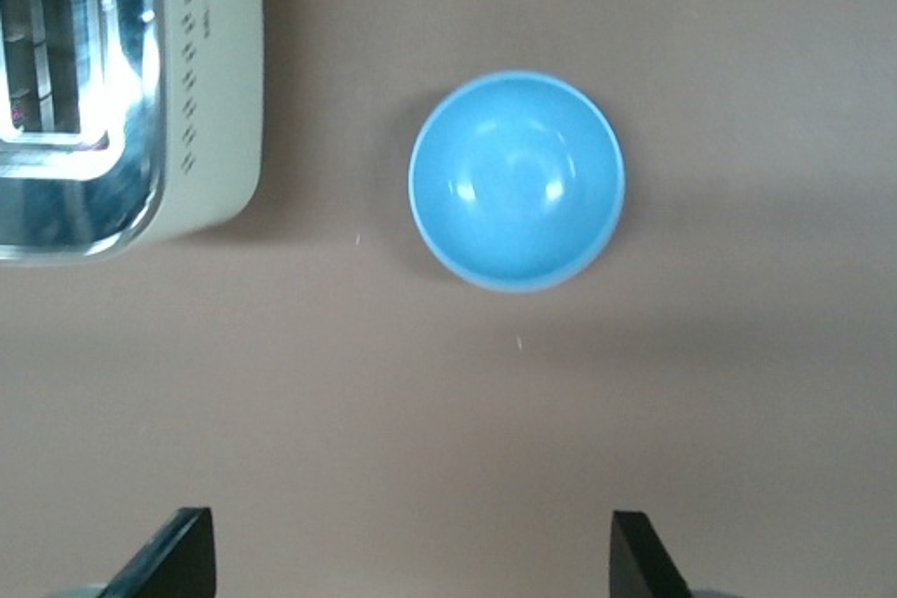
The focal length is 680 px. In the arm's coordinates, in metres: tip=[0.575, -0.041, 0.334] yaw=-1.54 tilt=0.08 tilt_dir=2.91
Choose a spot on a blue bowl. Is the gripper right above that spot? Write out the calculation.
Blue bowl: at (515, 166)
Spot straight below the gripper: (449, 304)
Gap right in the image ~ 0.047 m
Gap up in the image ~ 0.100 m
Image right, in the arm's axes = (cos(yaw), sin(yaw)) = (cos(-1.54), sin(-1.54)) = (0.031, -1.000)
Image up, in the arm's axes = (-sin(yaw), cos(yaw)) = (1.000, 0.031)
Move = gap right * image right + gap up * image up = 0.047 * (0.031, -1.000) + 0.100 * (1.000, 0.031) = (0.101, -0.044) m
New position = tip + move = (0.575, -0.041) + (0.101, -0.044) = (0.676, -0.085) m
Length of the move = sqrt(0.101**2 + (-0.044)**2) = 0.110 m
Lined up (within 0.02 m)? 0.110 >= 0.02, so no
